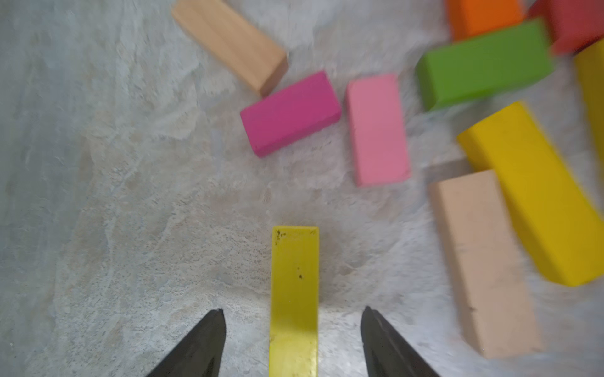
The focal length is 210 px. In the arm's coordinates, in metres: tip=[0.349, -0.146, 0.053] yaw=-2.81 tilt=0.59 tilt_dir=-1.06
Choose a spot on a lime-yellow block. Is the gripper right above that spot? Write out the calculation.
Lime-yellow block: pixel (294, 272)
Spot straight below the gripper: (298, 297)
Offset right in the picture: about -0.003 m
Offset up in the picture: about 0.014 m
Picture right, in the arm's axes = (cos(yaw), sin(yaw)) = (cos(-2.81), sin(-2.81)) = (-0.946, -0.326)
Picture up, in the arm's axes = (-sin(yaw), cos(yaw)) = (0.326, -0.946)
Move = offset right * picture right + offset up * picture up = -0.003 * (-0.946, -0.326) + 0.014 * (0.326, -0.946) = (0.007, -0.012) m
Goal = tip + move = (0.349, -0.146) + (0.007, -0.012) = (0.356, -0.158) m
Length of the move = sqrt(0.007^2 + (-0.012)^2) = 0.014 m
Lined up (within 0.02 m)? 0.014 < 0.02, so yes
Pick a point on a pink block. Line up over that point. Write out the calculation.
Pink block: pixel (300, 109)
Spot straight below the gripper: (298, 297)
Offset right in the picture: about 0.002 m
Offset up in the picture: about 0.104 m
Picture right, in the arm's axes = (cos(yaw), sin(yaw)) = (cos(-2.81), sin(-2.81)) = (-0.946, -0.326)
Picture up, in the arm's axes = (-sin(yaw), cos(yaw)) = (0.326, -0.946)
Move = offset right * picture right + offset up * picture up = 0.002 * (-0.946, -0.326) + 0.104 * (0.326, -0.946) = (0.032, -0.099) m
Goal = tip + move = (0.349, -0.146) + (0.032, -0.099) = (0.381, -0.245) m
Length of the move = sqrt(0.032^2 + (-0.099)^2) = 0.104 m
Lined up to begin with (within 0.02 m)? 0.104 >= 0.02, so no
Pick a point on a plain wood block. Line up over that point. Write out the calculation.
Plain wood block: pixel (221, 30)
Spot straight below the gripper: (298, 297)
Offset right in the picture: about -0.050 m
Offset up in the picture: about 0.158 m
Picture right, in the arm's axes = (cos(yaw), sin(yaw)) = (cos(-2.81), sin(-2.81)) = (-0.946, -0.326)
Picture up, in the arm's axes = (-sin(yaw), cos(yaw)) = (0.326, -0.946)
Move = offset right * picture right + offset up * picture up = -0.050 * (-0.946, -0.326) + 0.158 * (0.326, -0.946) = (0.099, -0.133) m
Goal = tip + move = (0.349, -0.146) + (0.099, -0.133) = (0.448, -0.279) m
Length of the move = sqrt(0.099^2 + (-0.133)^2) = 0.166 m
Lined up to begin with (within 0.02 m)? 0.166 >= 0.02, so no
